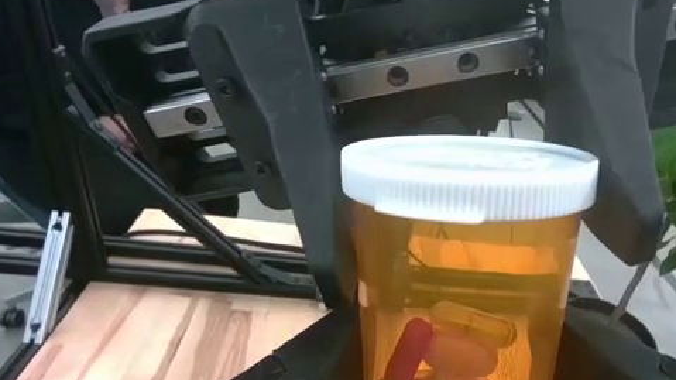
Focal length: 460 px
| end effector centering move for the white cap at (449, 178) | left: 4 mm; up: 40 mm |
| distance, fingertips to the small pill bottle at (470, 202) | 49 mm |
